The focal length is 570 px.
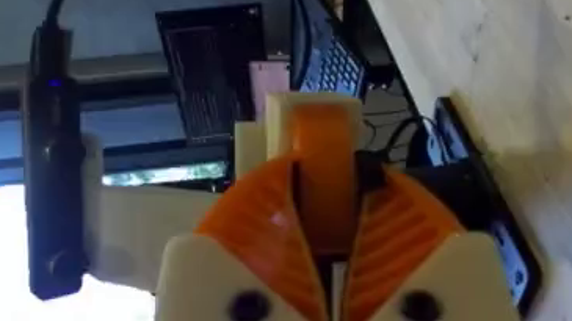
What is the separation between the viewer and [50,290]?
315mm

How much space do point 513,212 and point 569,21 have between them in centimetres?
15.1

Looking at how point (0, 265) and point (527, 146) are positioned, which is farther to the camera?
point (0, 265)

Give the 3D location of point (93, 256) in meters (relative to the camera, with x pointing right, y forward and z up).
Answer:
(-0.104, 0.320, -0.052)

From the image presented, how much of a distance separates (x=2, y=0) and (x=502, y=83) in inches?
144.22

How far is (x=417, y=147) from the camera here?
2.002ft

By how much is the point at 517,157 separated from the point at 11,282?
144.53 inches

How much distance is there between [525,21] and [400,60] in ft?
0.954

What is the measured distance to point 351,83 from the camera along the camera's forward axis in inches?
31.30

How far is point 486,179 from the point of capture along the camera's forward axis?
17.06 inches

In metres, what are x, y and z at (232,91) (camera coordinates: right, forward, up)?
(-0.205, 2.261, 0.270)

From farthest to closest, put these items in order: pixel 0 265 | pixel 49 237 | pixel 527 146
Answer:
1. pixel 0 265
2. pixel 527 146
3. pixel 49 237

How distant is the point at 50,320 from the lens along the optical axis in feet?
11.275

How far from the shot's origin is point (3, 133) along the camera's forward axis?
380.4 centimetres

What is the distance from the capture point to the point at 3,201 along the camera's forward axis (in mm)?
3753

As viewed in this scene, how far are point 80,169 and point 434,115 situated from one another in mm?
326

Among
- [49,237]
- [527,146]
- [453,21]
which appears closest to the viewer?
[49,237]

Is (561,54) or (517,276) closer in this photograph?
(561,54)

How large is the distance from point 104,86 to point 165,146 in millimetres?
536

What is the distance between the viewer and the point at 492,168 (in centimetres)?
43.2

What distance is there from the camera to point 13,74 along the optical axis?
12.315 ft

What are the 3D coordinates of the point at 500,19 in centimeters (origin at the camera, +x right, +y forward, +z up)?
(15.1, 39.3, 9.9)

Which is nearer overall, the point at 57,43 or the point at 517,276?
the point at 57,43
